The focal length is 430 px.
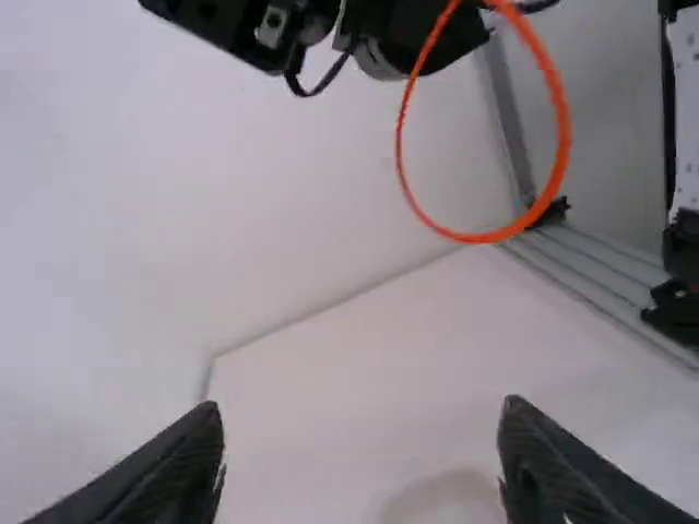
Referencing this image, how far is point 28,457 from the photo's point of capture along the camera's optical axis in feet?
1.461

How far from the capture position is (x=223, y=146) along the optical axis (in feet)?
2.687

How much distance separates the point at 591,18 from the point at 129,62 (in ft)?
2.879

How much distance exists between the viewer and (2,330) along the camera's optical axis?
1.608 feet

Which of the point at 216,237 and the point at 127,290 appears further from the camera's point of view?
the point at 216,237

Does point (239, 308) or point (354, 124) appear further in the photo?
point (239, 308)

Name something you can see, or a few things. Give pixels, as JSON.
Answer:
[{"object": "cable tie", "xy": [480, 141]}]

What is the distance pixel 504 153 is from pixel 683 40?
57.4cm

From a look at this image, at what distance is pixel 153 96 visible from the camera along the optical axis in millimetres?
764

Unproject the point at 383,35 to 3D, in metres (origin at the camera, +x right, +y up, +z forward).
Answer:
(0.014, 0.130, 0.239)

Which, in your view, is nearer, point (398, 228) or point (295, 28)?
point (295, 28)

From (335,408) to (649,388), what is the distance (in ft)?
1.395

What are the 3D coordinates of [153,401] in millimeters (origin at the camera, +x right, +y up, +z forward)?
(-341, -224, 701)

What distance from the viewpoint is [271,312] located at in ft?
3.188

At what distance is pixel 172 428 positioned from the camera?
0.257ft

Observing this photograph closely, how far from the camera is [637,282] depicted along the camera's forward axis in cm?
60.4

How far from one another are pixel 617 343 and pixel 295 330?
2.056 ft

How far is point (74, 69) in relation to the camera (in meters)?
0.725
